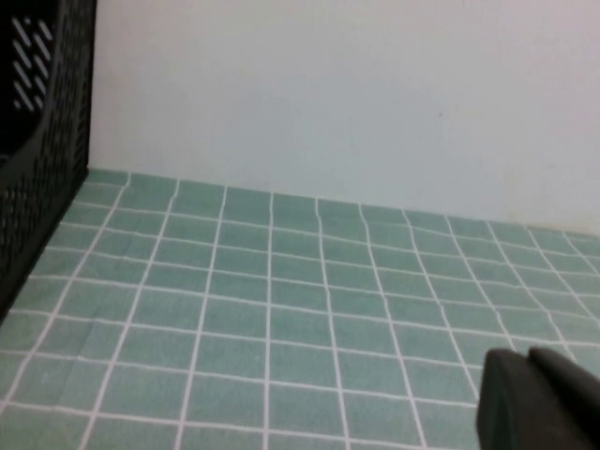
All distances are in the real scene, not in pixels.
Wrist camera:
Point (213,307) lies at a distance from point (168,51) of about 8.5 inches.
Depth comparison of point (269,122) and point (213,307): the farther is point (269,122).
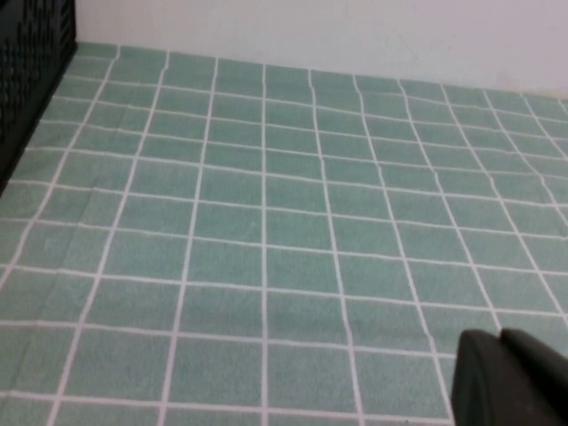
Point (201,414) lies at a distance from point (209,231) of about 4.5 inches.
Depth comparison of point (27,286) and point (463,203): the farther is point (463,203).
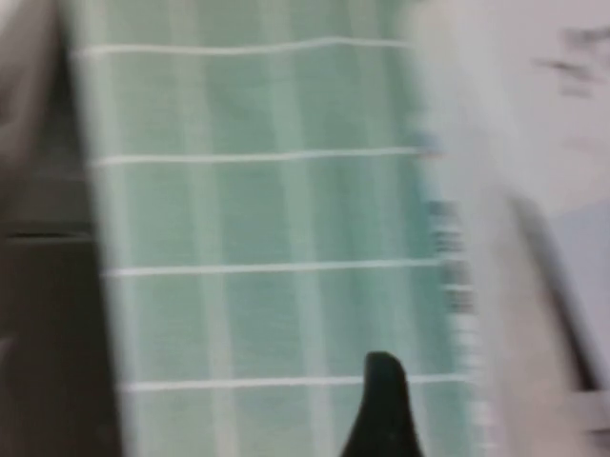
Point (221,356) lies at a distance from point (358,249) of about 3.1 inches.
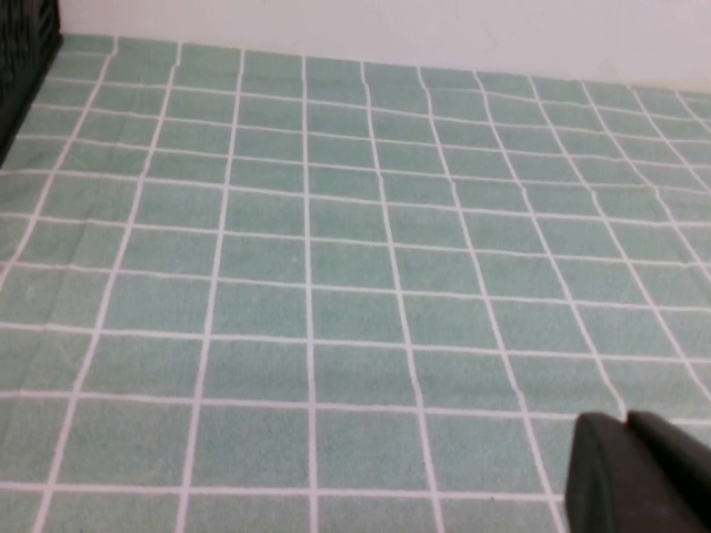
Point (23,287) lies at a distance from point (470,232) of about 8.6 inches.
